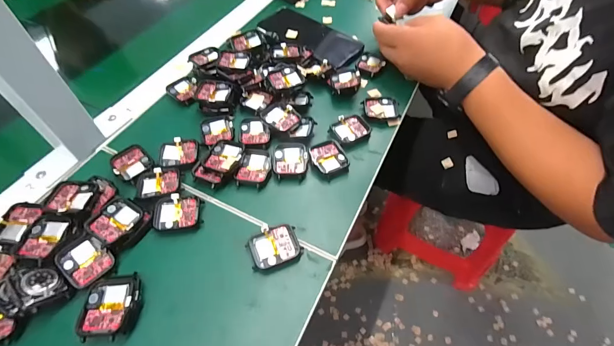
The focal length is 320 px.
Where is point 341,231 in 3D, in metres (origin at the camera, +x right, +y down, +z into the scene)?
(0.034, 0.057, 0.316)

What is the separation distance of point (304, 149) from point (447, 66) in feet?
0.70

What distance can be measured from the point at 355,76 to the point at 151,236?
0.30m

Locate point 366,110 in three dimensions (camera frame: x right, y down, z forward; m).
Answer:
(0.075, -0.079, 0.403)

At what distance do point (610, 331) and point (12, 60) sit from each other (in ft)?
4.56

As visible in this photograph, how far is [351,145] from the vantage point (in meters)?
0.38

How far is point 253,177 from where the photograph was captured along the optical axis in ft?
1.13

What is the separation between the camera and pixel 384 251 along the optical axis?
1.07 meters

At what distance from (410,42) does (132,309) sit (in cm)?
41.7

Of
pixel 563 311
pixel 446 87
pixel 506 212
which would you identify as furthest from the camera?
pixel 563 311

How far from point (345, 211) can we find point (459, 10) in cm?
67.7

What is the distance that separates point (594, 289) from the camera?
0.97 meters

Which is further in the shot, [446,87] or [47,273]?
[446,87]

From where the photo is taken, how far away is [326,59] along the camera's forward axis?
44.9cm

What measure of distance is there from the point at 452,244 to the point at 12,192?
1.10m

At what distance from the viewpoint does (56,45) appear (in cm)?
101.3

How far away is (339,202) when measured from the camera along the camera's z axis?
0.34m

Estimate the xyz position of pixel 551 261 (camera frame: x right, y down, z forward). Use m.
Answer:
(0.785, 0.284, 1.027)

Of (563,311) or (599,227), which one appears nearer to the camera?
(599,227)

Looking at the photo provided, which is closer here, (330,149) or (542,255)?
(330,149)

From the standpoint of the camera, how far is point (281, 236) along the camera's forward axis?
30.2 cm

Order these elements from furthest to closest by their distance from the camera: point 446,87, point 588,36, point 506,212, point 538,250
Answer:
point 538,250 → point 506,212 → point 446,87 → point 588,36

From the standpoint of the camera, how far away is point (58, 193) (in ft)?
1.04
